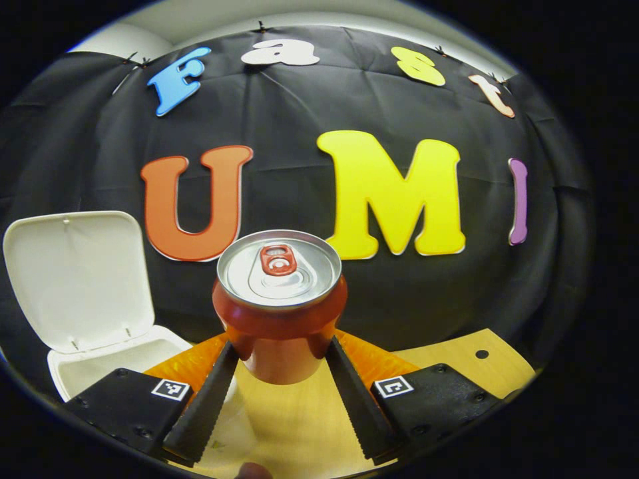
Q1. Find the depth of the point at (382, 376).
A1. 80 millimetres

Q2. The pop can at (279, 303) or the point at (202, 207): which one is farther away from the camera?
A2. the point at (202, 207)

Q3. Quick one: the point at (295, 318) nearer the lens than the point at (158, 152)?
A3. yes

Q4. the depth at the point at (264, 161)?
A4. 419 millimetres

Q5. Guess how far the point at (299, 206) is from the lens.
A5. 428 millimetres

